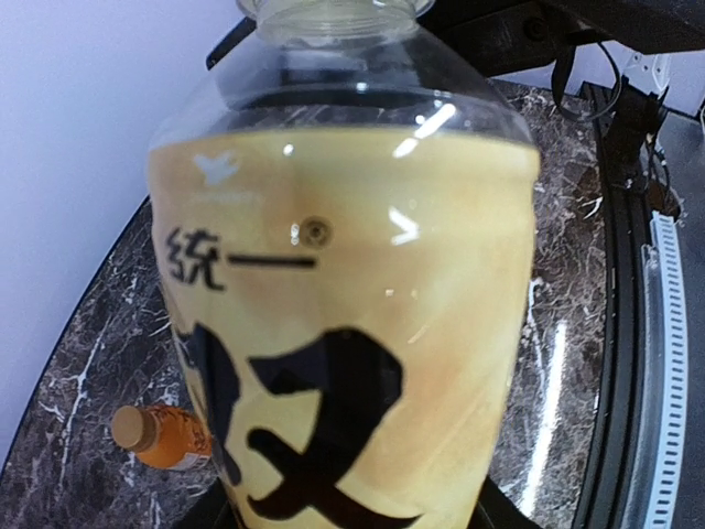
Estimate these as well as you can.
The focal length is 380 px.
<question>How far is the surface at x=620, y=476 from me, looking through this camera? Use m. Leave out the unit.</question>
<answer>0.270</answer>
<question>Let me check the distance from the surface at x=20, y=181 to the surface at x=620, y=476. Use m. Leave out the unit.</question>
<answer>0.808</answer>
<question>I'd like to know the distance between the surface at x=542, y=370 and the surface at x=631, y=228. Use m. Leave out the unit.</question>
<answer>0.256</answer>
<question>What's the depth of the surface at x=20, y=181 in this frame? Use m. Leave out the unit.</question>
<answer>0.380</answer>
<question>depth of the surface at x=561, y=387
Use m. Leave out the unit.</question>
<answer>0.336</answer>
<question>What distance is the surface at x=542, y=370 from the camera at? Use m. Leave out the unit.</question>
<answer>0.350</answer>
<question>Estimate depth: the surface at x=599, y=497. Use m. Leave out the unit.</question>
<answer>0.266</answer>
